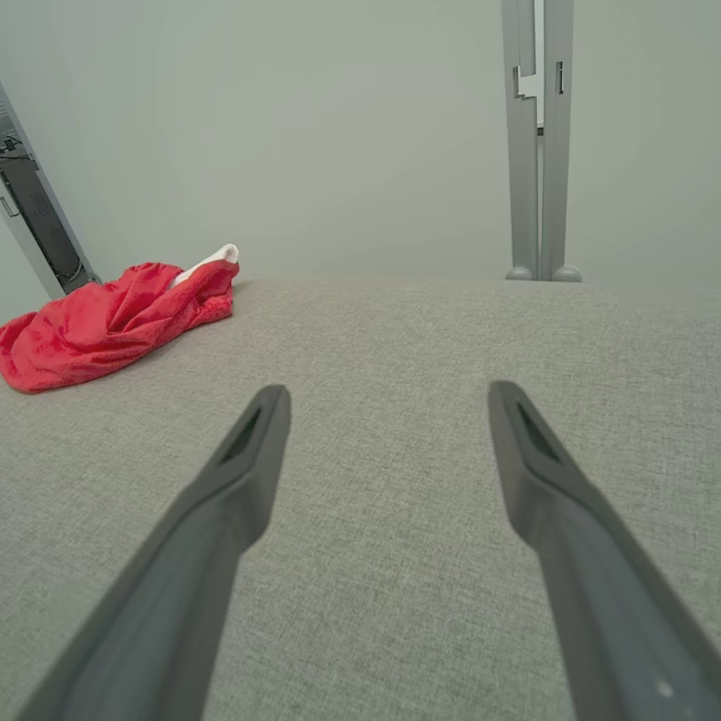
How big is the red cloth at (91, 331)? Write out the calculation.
Real size ≈ 22.9 cm
Edge pixels: (2, 374), (235, 264)
Apparent size = √((235 - 2)² + (374 - 264)²) = 258 px
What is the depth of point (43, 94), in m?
0.935
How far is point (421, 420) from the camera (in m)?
0.275
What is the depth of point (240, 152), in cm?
83.2
